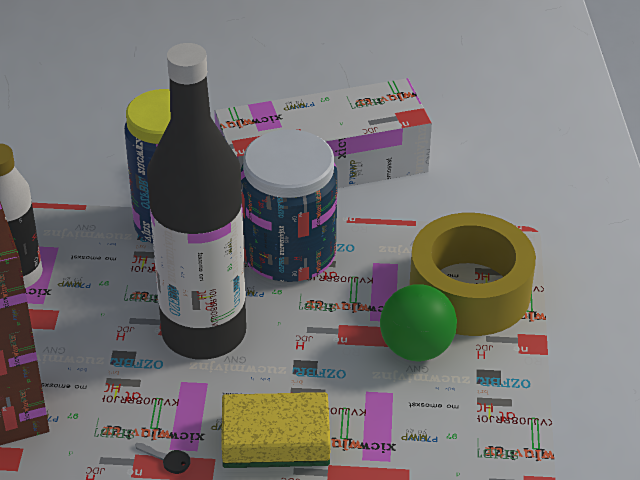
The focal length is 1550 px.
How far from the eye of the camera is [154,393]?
1.329 metres

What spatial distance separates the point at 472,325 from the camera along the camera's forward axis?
137.2 cm

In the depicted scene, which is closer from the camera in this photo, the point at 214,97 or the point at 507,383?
the point at 507,383

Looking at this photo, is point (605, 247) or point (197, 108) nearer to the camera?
point (197, 108)

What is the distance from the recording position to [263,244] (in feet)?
4.586

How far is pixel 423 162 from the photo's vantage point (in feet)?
5.030

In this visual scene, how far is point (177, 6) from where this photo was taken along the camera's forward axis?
5.746ft

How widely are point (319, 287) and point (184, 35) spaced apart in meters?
0.420

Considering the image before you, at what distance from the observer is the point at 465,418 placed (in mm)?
1311

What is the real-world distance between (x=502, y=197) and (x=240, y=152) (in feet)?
0.860

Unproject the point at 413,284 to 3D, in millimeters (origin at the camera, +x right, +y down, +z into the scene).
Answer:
(84, 40, 1394)

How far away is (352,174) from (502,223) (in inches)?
6.87

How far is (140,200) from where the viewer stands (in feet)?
4.682

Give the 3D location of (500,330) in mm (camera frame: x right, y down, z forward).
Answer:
(161, 81, 1384)

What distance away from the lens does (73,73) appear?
65.31 inches

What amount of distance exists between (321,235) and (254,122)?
0.533 feet

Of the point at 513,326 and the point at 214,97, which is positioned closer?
the point at 513,326

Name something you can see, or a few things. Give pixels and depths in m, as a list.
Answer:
- box [350, 124]: 1.497 m
- key [168, 459]: 1.272 m
